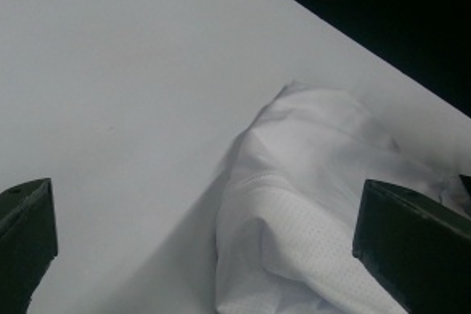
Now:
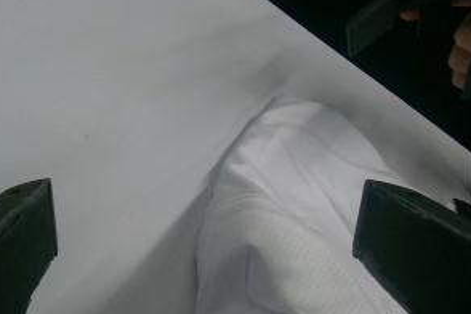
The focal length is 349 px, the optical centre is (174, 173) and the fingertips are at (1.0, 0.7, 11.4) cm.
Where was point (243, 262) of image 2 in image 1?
[257, 236]
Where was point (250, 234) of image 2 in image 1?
[261, 210]
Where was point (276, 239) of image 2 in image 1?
[285, 213]
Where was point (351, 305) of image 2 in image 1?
[358, 272]
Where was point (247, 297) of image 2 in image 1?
[262, 267]
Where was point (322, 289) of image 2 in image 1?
[330, 258]
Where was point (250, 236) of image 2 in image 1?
[261, 211]
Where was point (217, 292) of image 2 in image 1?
[234, 264]
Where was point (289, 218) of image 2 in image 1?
[297, 194]
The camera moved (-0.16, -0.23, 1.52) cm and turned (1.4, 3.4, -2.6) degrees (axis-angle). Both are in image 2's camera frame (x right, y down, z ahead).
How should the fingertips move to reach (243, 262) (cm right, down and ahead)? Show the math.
Match in image 1: (257, 236)
Lens distortion: small
Corrected for the turn = (257, 236) rotated by (-1.4, -3.4, 2.6) degrees = (233, 247)
Disparity in y = 247 − 262 = -15 px
Pixels from centre = 247 − 173 = 74 px
Depth = (focal length × move down − pixels from centre × move ahead) ÷ disparity = (349 × (-0.23) − 74 × 1.52) ÷ (-15) = (-80.27 − 112.48) ÷ (-15) = -192.75 ÷ (-15) = 12.8 cm
Right of the camera = (x − centre x) × depth ÷ focal length = (243 − 174) × 12.8 ÷ 349 = 2.5 cm
Down from the camera = (y − centre y) × depth ÷ focal length = (262 − 173) × 12.8 ÷ 349 = 3.3 cm
From the fingertips = (right, down, depth) − fingertips = (2.5, 3.3, 12.8) − (1.0, 0.7, 11.4) = (1.5, 2.6, 1.4) cm
If I closed now, would that point be between the fingertips? no
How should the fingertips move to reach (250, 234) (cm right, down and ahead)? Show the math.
Match in image 1: (261, 210)
Lens distortion: small
Corrected for the turn = (261, 210) rotated by (-1.4, -3.4, 2.6) degrees = (238, 222)
Disparity in x = 238 − 250 = -12 px
Pixels from centre = 238 − 174 = 64 px
Depth = (focal length × move right − pixels from centre × move ahead) ÷ disparity = (349 × (-0.16) − 64 × 1.52) ÷ (-12) = (-55.84 − 97.28) ÷ (-12) = -153.12 ÷ (-12) = 12.8 cm
Right of the camera = (x − centre x) × depth ÷ focal length = (250 − 174) × 12.8 ÷ 349 = 2.8 cm
Down from the camera = (y − centre y) × depth ÷ focal length = (234 − 173) × 12.8 ÷ 349 = 2.2 cm
From the fingertips = (right, down, depth) − fingertips = (2.8, 2.2, 12.8) − (1.0, 0.7, 11.4) = (1.8, 1.5, 1.4) cm
If I closed now, would that point be between the fingertips? no
